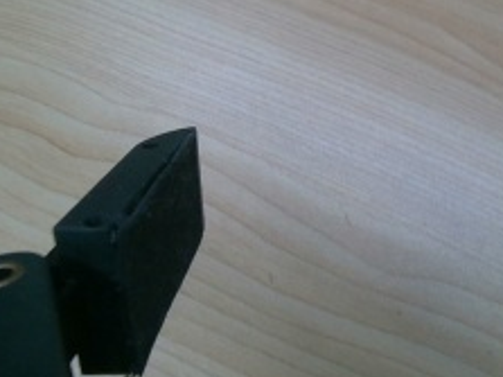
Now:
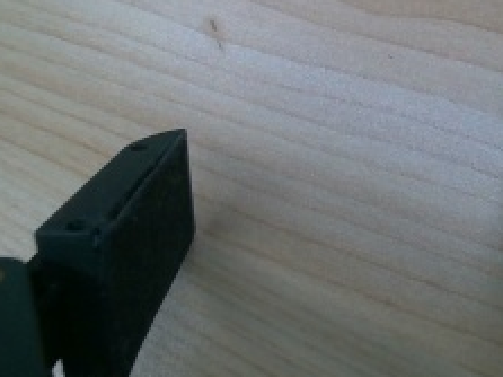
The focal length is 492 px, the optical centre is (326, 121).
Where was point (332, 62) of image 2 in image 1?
[356, 312]
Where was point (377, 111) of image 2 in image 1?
[388, 357]
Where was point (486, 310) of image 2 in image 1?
out of view
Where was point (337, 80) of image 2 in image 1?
[359, 328]
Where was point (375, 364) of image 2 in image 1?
out of view
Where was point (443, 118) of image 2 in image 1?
[435, 365]
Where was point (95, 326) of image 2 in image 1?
on the gripper
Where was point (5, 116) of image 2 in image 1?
hidden
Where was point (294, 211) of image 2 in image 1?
out of view
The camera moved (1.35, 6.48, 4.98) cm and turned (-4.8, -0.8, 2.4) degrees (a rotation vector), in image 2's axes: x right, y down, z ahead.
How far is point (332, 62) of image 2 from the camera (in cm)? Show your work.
Same point in image 1: (356, 312)
Lens distortion: small
With the camera's turn undone = (356, 312) rotated by (4.8, 0.8, -2.4) degrees = (369, 265)
Disparity in y = 265 − 62 = 203 px
Pixels from centre = 265 − 121 = 144 px
Depth = (focal length × move down − pixels from centre × move ahead) ÷ disparity = (492 × 6.48 − 144 × 4.98) ÷ 203 = (3188.16 − 717.12) ÷ 203 = 2471.04 ÷ 203 = 12.2 cm
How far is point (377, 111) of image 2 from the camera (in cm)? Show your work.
Same point in image 1: (388, 357)
Lens distortion: small
With the camera's turn undone = (388, 357) rotated by (4.8, 0.8, -2.4) degrees = (401, 306)
Disparity in y = 306 − 111 = 195 px
Pixels from centre = 306 − 121 = 185 px
Depth = (focal length × move down − pixels from centre × move ahead) ÷ disparity = (492 × 6.48 − 185 × 4.98) ÷ 195 = (3188.16 − 921.3) ÷ 195 = 2266.86 ÷ 195 = 11.6 cm
